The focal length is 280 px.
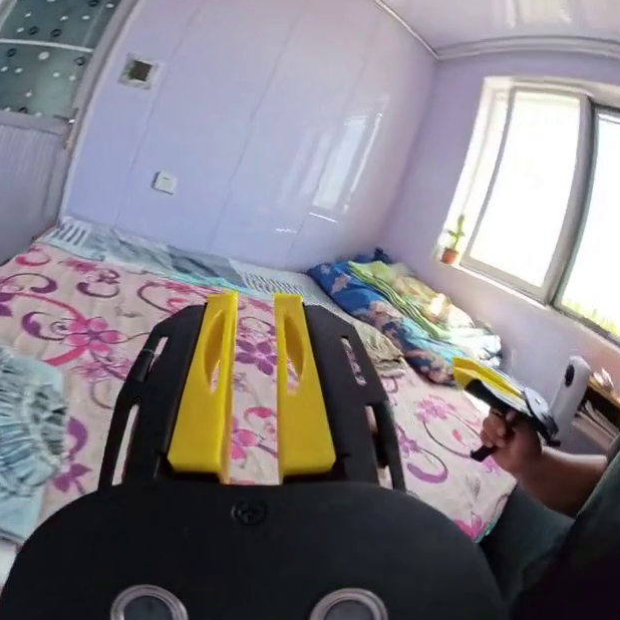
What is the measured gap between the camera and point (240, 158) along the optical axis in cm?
165.6

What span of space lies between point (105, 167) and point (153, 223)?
1.567ft

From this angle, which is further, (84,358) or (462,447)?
(462,447)

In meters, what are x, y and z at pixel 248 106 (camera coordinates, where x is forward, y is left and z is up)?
(1.523, 0.354, 1.330)

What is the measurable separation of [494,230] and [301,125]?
5.304 ft

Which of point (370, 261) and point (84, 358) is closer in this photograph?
point (84, 358)

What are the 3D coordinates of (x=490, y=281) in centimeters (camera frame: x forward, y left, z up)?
(182.7, -130.0, 18.2)

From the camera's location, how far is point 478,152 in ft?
6.540

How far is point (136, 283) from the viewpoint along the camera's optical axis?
91.1cm

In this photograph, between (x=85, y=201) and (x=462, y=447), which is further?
(x=85, y=201)

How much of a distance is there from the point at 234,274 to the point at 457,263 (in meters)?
1.709

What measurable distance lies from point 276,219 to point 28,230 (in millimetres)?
1729

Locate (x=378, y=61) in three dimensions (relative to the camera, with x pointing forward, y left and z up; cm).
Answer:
(180.6, -69.0, 205.3)

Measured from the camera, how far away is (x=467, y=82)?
190.4 cm

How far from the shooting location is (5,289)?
17.81 inches

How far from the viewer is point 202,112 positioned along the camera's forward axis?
4.588ft

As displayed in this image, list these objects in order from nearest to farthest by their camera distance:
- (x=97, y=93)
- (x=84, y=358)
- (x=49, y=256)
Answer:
(x=84, y=358)
(x=49, y=256)
(x=97, y=93)

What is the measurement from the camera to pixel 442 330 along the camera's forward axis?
4.922 feet

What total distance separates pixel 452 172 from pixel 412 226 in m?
0.592

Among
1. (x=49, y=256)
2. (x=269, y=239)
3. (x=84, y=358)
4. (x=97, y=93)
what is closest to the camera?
(x=84, y=358)

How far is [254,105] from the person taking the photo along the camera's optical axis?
154.0 centimetres

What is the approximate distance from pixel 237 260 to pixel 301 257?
54.0 centimetres

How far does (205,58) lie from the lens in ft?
4.050
